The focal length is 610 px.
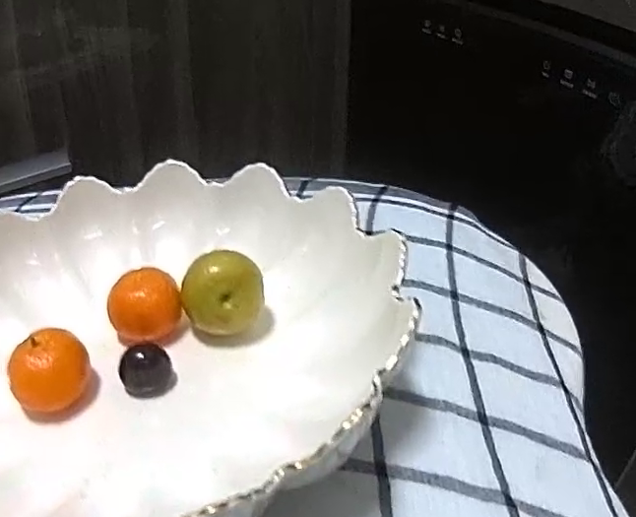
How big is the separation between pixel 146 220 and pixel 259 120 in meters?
0.519

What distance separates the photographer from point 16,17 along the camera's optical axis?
0.640m

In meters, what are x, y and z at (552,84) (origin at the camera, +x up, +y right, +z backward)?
(0.175, 0.217, -0.532)

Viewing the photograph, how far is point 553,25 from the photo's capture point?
0.510 m

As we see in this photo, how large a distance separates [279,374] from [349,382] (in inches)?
2.01

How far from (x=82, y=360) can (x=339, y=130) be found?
0.695m

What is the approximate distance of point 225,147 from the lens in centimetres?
87.6

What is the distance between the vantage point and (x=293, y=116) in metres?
0.903

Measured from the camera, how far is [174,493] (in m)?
0.246

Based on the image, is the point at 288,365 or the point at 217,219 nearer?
the point at 288,365

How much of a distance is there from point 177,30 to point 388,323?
0.623m

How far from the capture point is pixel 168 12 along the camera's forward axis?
28.92 inches

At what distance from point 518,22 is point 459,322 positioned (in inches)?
13.96

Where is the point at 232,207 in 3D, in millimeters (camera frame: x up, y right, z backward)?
(34, -54, -391)

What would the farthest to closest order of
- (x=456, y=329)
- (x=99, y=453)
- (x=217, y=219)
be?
(x=217, y=219) > (x=456, y=329) > (x=99, y=453)

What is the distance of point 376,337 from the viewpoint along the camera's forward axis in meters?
0.281

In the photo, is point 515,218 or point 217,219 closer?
point 217,219

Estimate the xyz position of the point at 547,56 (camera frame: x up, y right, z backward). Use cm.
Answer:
(20.2, 21.2, -52.8)

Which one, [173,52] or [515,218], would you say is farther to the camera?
[173,52]

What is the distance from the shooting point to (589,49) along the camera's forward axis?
0.480 meters

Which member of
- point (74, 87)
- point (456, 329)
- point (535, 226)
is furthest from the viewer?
point (74, 87)

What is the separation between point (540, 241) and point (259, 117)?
45.4 centimetres

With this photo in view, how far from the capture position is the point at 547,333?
357mm
